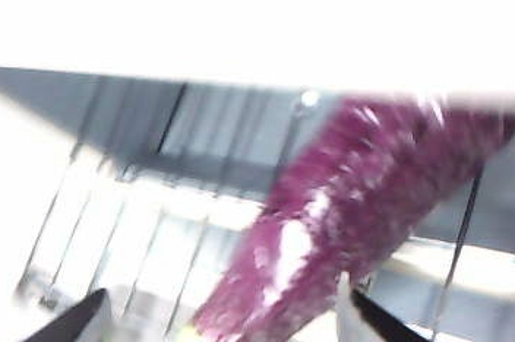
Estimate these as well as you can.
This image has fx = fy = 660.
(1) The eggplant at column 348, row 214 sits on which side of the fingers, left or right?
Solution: right
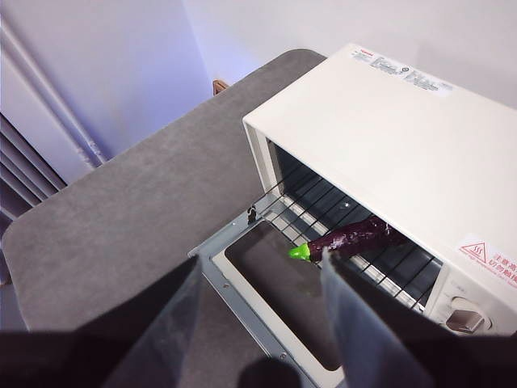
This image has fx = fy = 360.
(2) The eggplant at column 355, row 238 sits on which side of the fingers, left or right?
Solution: right
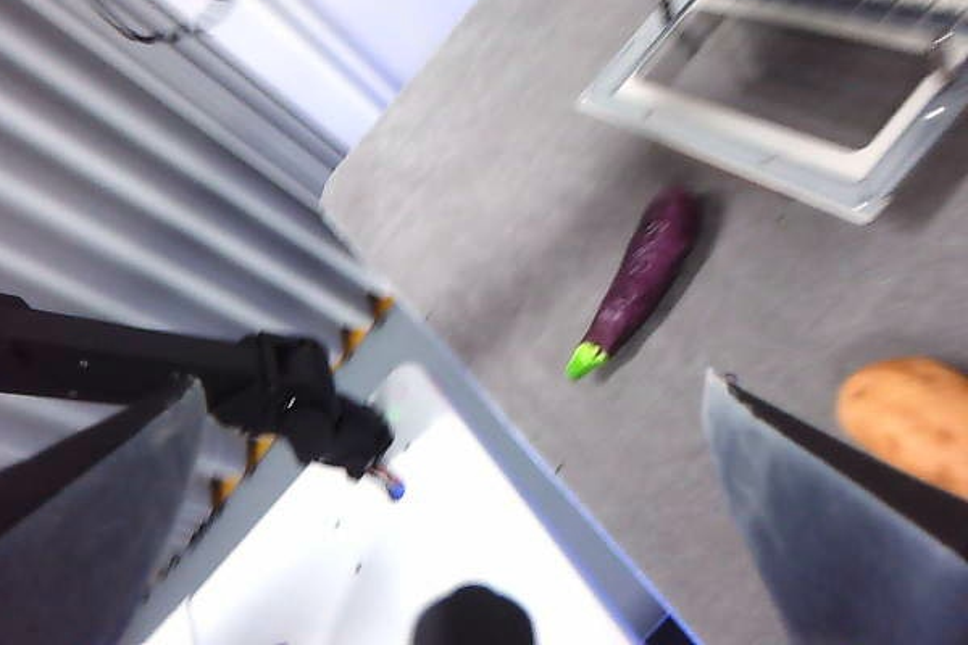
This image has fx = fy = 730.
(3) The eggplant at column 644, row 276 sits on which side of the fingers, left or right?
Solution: right
